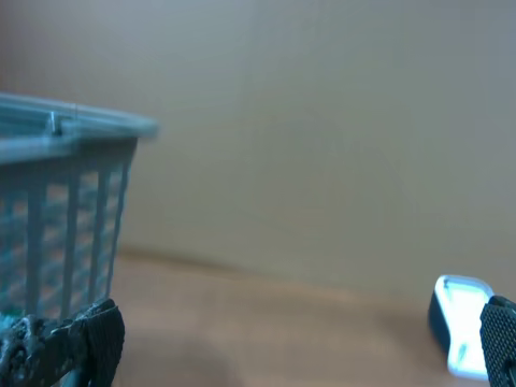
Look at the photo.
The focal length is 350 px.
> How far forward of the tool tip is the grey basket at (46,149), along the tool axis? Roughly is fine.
Roughly 13 cm
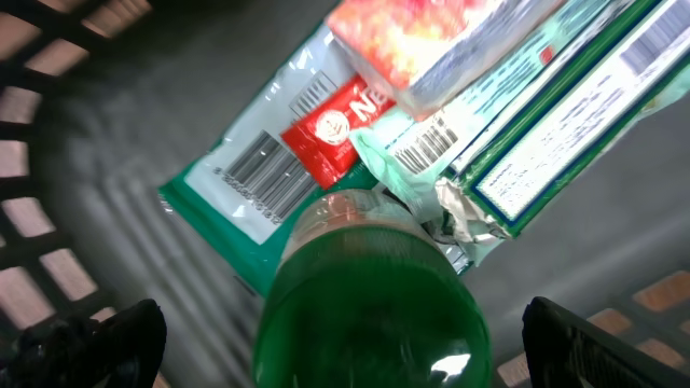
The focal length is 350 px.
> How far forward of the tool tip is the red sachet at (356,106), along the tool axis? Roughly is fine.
Roughly 9 cm
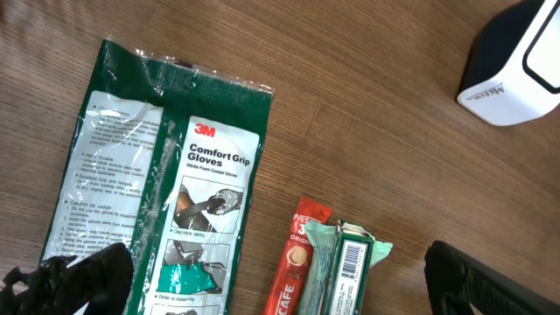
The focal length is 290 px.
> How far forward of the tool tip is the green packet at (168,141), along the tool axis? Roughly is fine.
Roughly 13 cm
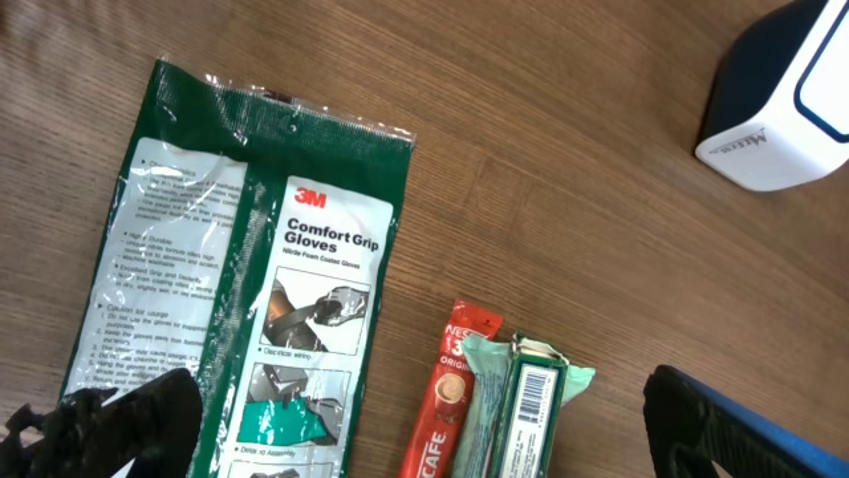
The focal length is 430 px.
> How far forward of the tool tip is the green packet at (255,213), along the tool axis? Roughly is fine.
Roughly 13 cm
